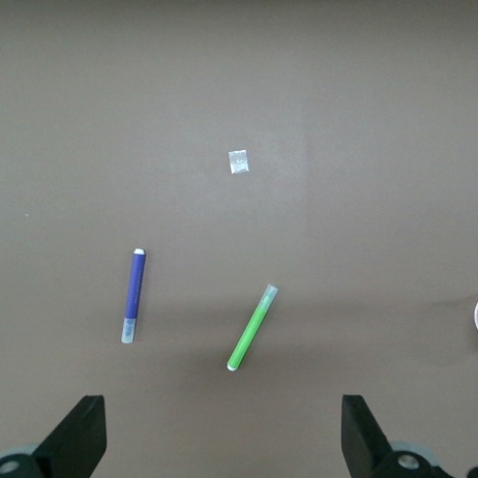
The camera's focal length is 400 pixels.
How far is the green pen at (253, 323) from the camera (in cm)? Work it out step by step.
True span ~ 13.1 cm
Edge pixels: (230, 369), (273, 286)
Span in the image = sqrt((273 - 230)**2 + (369 - 286)**2) = 93 px
Distance from the camera = focal length * true span / span in the image = 400 * 13.1 / 93 = 56.3 cm
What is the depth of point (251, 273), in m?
0.56
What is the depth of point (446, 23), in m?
0.51
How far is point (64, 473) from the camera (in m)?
0.12
